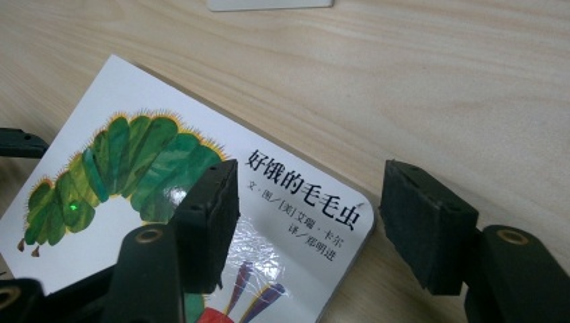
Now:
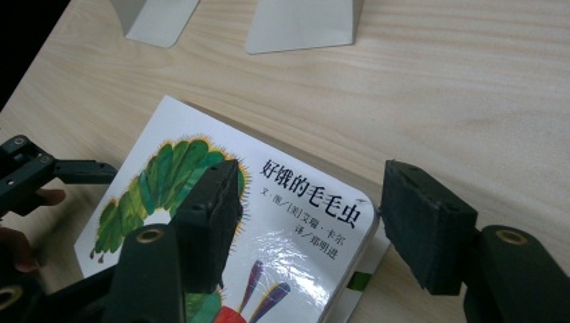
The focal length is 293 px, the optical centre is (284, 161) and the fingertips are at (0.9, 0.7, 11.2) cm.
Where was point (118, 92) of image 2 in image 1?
[57, 47]
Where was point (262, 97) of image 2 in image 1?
[224, 63]
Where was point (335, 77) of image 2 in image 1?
[308, 44]
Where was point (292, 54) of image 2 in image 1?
[261, 14]
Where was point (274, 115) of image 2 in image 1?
[236, 84]
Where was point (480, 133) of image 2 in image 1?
[468, 119]
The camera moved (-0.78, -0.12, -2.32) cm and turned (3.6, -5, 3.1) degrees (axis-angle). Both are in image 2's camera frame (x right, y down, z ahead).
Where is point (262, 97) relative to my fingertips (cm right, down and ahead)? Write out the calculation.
Match in image 1: (224, 63)
Lens distortion: small, but there's too little parallax to triangulate reliably
Depth by eye ≈ 19.4 cm
Right of the camera = (x - centre x) · depth / focal length = (262 - 284) · 19.4 / 293 = -1.5 cm
Down from the camera = (y - centre y) · depth / focal length = (97 - 161) · 19.4 / 293 = -4.2 cm
From the fingertips = (right, down, depth) - fingertips = (-1.5, -4.2, 19.4) - (0.9, 0.7, 11.2) = (-2.4, -4.9, 8.2) cm
If I closed now, would that point be between the fingertips? no
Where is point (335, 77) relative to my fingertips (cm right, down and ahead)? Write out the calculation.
Match in image 1: (308, 44)
Lens distortion: small
With the camera's turn undone = (308, 44) rotated by (-3.6, 5, -3.1) degrees = (327, 62)
Shift in y = 62 - 77 = -15 px
Pixels from centre = 62 - 161 = -99 px
Depth = (focal length · move down - pixels from centre · move ahead) / shift = (293 · (-0.12) - (-99) · (-2.32)) / (-15) = (-35.16 - 229.68) / (-15) = -264.84 / (-15) = 17.7 cm
Right of the camera = (x - centre x) · depth / focal length = (335 - 284) · 17.7 / 293 = 3.1 cm
Down from the camera = (y - centre y) · depth / focal length = (77 - 161) · 17.7 / 293 = -5.1 cm
From the fingertips = (right, down, depth) - fingertips = (3.1, -5.1, 17.7) - (0.9, 0.7, 11.2) = (2.2, -5.8, 6.5) cm
If I closed now, would that point be between the fingertips? no
